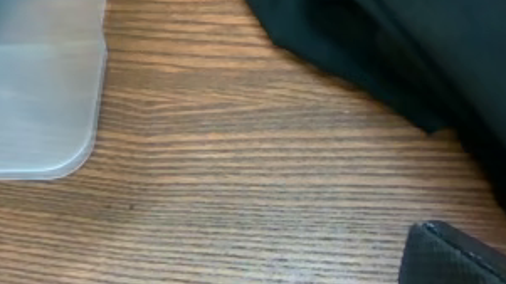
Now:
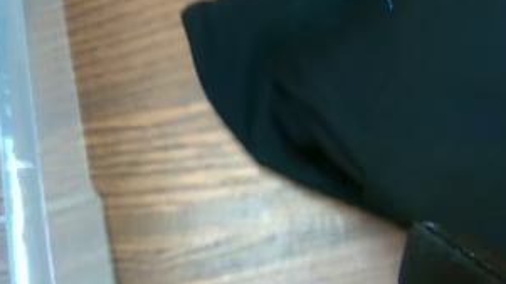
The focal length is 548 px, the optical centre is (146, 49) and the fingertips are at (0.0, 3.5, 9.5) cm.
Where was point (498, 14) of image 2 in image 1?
out of view
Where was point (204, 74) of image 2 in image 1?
out of view
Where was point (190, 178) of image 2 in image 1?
[200, 49]
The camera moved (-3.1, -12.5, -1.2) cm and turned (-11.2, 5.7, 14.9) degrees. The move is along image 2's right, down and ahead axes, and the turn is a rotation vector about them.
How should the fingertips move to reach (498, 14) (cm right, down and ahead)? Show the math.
Match in image 1: out of view, so can't triangulate
Estimated depth: about 22.0 cm
Right of the camera: about 14.3 cm
Down from the camera: about -1.4 cm
Offset = (right, down, depth) - fingertips = (14.3, -1.4, 22.0) - (0.0, 3.5, 9.5) = (14.3, -4.9, 12.5) cm
Between the fingers? no
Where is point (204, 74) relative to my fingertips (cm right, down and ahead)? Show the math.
Match in image 1: out of view, so can't triangulate
Estimated depth: about 30.1 cm
Right of the camera = (x - centre x) * depth / focal length = (204 - 146) * 30.1 / 548 = 3.2 cm
Down from the camera = (y - centre y) * depth / focal length = (74 - 49) * 30.1 / 548 = 1.4 cm
Offset = (right, down, depth) - fingertips = (3.2, 1.4, 30.1) - (0.0, 3.5, 9.5) = (3.2, -2.1, 20.6) cm
Between the fingers? no
